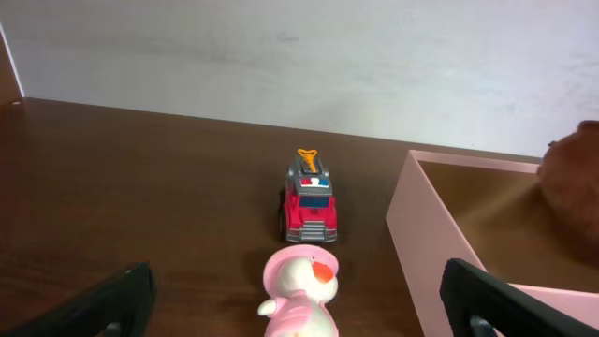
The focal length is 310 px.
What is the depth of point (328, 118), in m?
0.620
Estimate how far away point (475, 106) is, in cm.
59.6
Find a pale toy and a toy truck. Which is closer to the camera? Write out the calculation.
Pale toy: at (302, 266), depth ≈ 25.2 cm
Toy truck: at (309, 212), depth ≈ 31.8 cm
Comparison: 25.2 < 31.8
Closer: pale toy
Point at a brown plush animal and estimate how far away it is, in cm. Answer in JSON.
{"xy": [568, 169], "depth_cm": 28.1}
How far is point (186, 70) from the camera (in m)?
0.581
